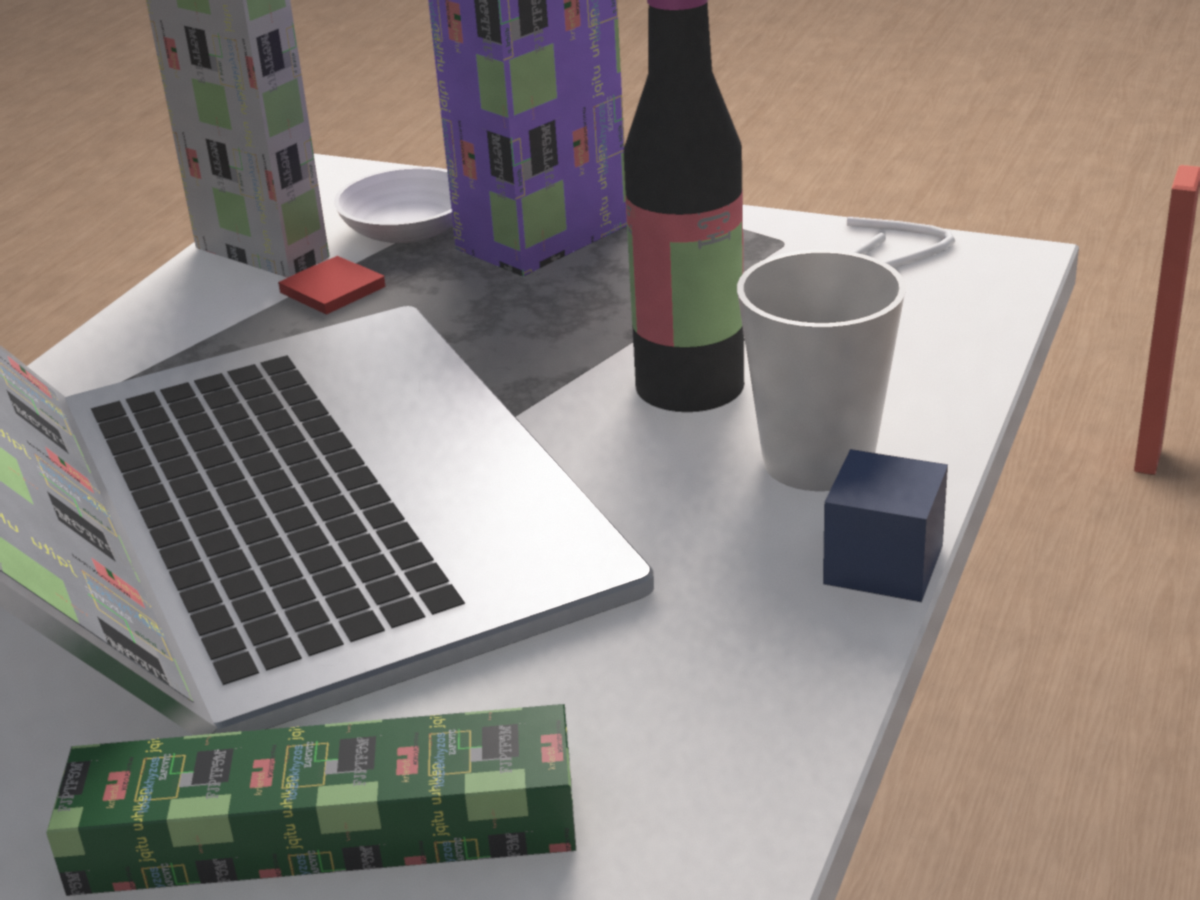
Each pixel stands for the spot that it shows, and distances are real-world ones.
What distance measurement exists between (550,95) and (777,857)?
0.535 meters

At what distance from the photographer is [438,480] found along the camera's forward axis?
84.5 cm

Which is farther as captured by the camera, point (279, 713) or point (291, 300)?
point (291, 300)

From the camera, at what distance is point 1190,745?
78.65 inches

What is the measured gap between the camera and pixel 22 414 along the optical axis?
832mm

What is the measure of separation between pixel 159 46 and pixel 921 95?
9.668 ft

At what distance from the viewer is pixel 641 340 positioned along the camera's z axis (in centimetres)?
90.3

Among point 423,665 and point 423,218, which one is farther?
point 423,218

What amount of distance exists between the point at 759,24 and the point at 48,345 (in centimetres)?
203.1

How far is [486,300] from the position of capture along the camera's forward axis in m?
1.032

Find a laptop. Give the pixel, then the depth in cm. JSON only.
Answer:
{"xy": [292, 524], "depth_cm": 81.8}

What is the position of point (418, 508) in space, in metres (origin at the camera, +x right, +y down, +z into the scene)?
(-0.088, 0.028, 0.825)

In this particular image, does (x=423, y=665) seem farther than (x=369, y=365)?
No

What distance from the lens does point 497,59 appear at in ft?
3.230

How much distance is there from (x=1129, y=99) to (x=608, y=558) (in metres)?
3.220

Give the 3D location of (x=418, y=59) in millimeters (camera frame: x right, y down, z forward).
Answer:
(-441, -949, 4150)

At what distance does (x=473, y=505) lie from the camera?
0.825 m

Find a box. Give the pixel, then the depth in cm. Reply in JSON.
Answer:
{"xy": [313, 800], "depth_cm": 62.8}

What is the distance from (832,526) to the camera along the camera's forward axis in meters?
0.758
